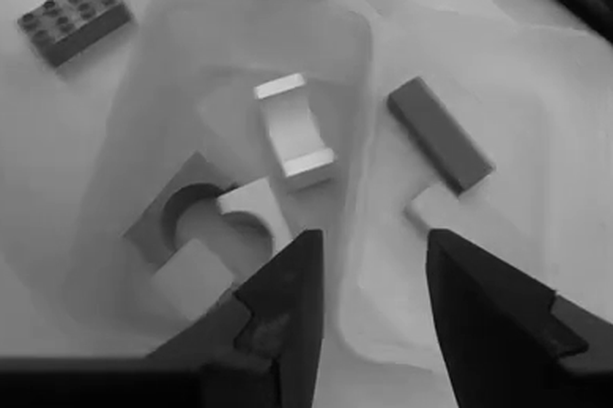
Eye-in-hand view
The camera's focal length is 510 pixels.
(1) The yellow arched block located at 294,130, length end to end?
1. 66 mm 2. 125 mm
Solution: 1.
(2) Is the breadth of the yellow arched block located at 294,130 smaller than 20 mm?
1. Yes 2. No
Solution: 2.
